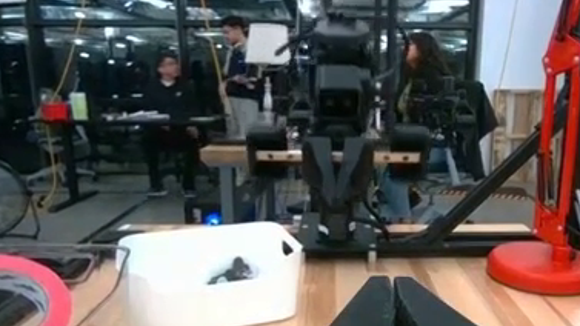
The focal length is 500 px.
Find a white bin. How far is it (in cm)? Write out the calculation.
Pixel: (179, 306)
Edges: (127, 289), (298, 271)
Apparent size = sqrt((298 - 127)^2 + (289 - 271)^2) = 172 px
Physical size: about 17.7 cm
Distance from the camera = focal length * physical size / apparent size = 500 * 17.7 / 172 = 51.5 cm
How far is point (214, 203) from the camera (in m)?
2.619
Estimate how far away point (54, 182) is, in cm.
425.3
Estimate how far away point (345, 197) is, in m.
0.484
